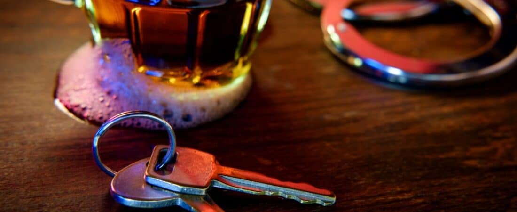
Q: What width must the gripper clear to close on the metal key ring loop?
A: 2.2 centimeters
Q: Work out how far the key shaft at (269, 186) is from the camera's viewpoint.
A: 18.2 centimeters
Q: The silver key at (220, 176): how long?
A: 5.3 centimeters
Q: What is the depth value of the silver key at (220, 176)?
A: 18.0 centimeters
